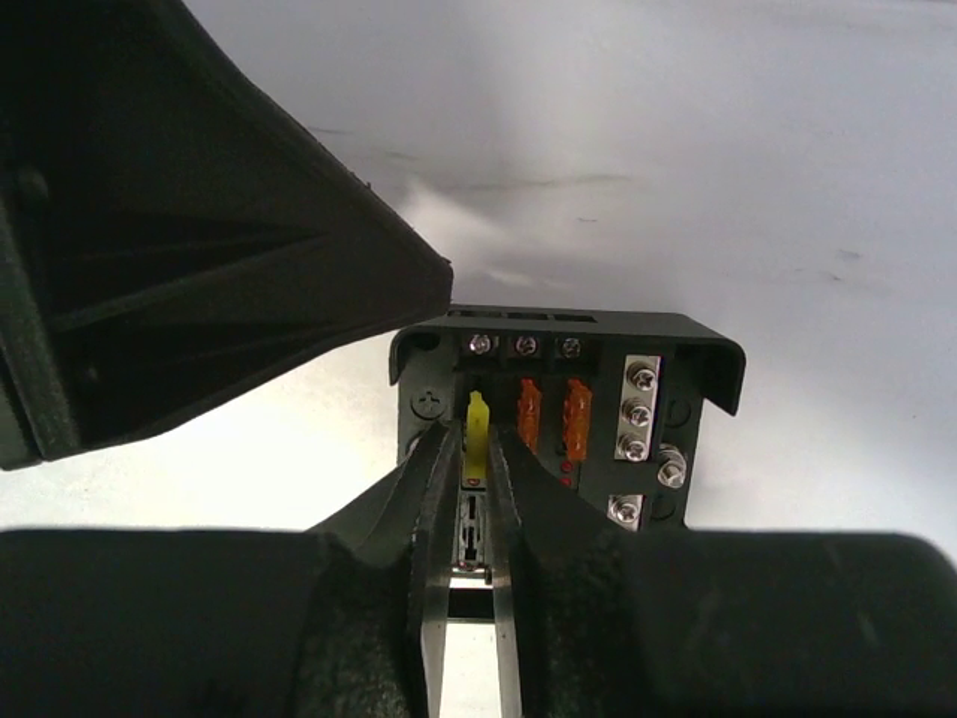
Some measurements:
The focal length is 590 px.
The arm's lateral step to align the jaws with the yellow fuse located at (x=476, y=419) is 0.4 cm to the right.
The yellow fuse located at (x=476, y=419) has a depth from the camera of 14.2 cm.
